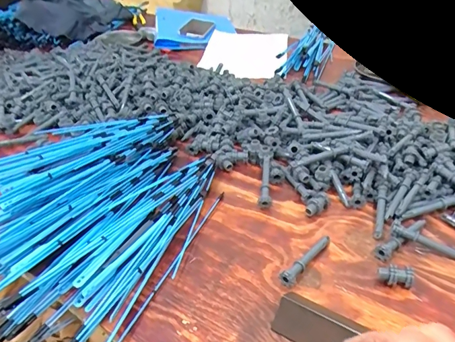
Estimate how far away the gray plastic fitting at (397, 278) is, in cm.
46.2
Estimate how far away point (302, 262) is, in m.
0.49
